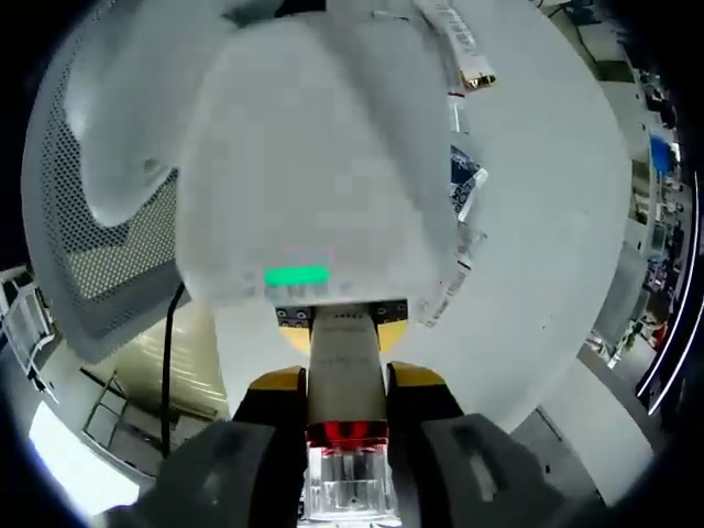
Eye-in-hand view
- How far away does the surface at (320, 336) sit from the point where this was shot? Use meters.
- 0.122 m.
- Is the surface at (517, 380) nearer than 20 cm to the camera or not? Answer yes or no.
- No.
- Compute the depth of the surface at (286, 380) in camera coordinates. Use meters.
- 0.090 m.
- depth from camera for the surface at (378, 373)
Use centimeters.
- 10.5 cm.
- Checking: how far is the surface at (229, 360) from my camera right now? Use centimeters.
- 24.8 cm.
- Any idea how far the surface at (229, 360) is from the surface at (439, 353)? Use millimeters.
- 289 mm.
